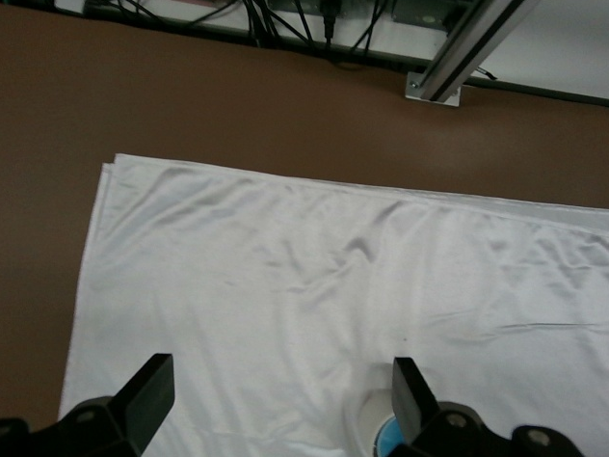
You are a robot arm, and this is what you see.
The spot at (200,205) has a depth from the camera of 510 mm.
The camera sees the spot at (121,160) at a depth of 513 mm.
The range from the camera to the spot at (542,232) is 527 mm.
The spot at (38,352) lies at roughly 479 mm from the camera.
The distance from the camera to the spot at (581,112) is 555 mm.
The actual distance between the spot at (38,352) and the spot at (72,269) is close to 113 mm.
